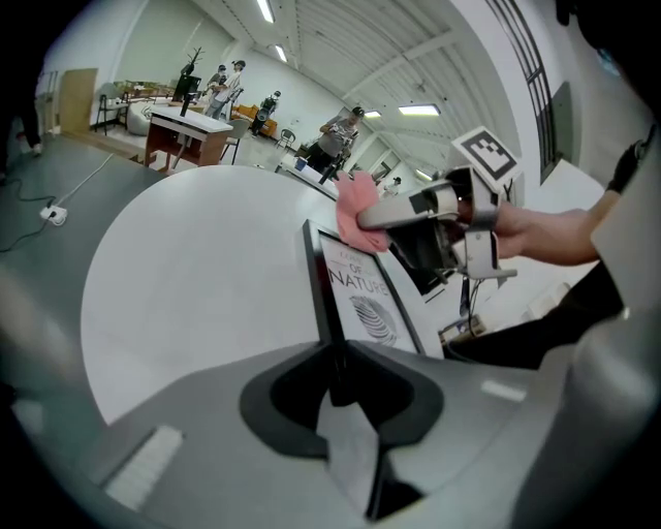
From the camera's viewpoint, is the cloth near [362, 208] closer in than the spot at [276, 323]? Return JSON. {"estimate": false}
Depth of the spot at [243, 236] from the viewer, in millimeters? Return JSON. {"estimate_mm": 140}
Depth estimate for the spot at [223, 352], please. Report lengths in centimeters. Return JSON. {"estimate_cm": 7.5}
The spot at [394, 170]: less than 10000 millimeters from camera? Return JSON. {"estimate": true}
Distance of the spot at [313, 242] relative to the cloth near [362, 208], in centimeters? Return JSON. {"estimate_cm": 7.1}
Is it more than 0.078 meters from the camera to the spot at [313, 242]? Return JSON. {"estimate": true}
